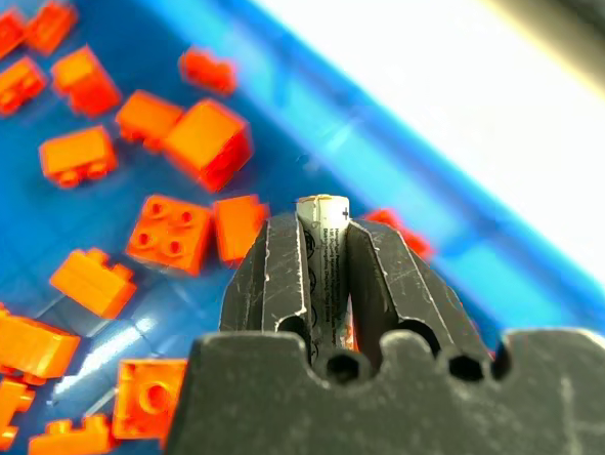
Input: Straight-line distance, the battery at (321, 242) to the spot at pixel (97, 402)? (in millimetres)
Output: about 136 millimetres
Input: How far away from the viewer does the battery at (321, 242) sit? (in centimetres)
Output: about 9 centimetres
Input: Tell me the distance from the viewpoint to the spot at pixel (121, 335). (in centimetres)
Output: about 18 centimetres
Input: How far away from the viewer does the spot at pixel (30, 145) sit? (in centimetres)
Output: about 21 centimetres
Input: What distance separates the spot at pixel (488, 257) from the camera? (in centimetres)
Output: about 16 centimetres
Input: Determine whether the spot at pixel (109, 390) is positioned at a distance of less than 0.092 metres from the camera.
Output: no
